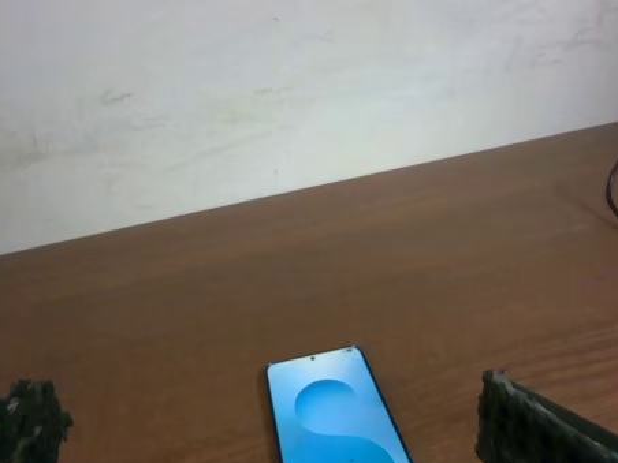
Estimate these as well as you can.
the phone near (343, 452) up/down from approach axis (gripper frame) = down: 16 centimetres
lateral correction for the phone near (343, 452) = right
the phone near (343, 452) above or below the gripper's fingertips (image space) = below
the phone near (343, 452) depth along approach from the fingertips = 11 centimetres
